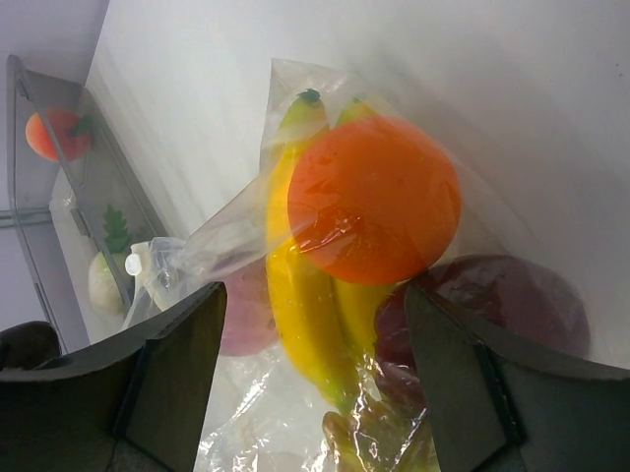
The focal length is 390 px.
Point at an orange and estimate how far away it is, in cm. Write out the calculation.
Location: (375, 199)
Edge pixels: (289, 222), (457, 181)
Size in the image = sqrt((457 - 289)**2 + (222 - 181)**2) = 173 px
Physical size ~ 6.7 cm
Depth = focal length * physical size / size in the image = 390 * 6.7 / 173 = 15.1 cm
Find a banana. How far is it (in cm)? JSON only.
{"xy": [300, 289], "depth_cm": 16.5}
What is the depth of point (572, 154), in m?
0.173
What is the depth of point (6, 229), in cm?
80.4
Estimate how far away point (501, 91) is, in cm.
18.9
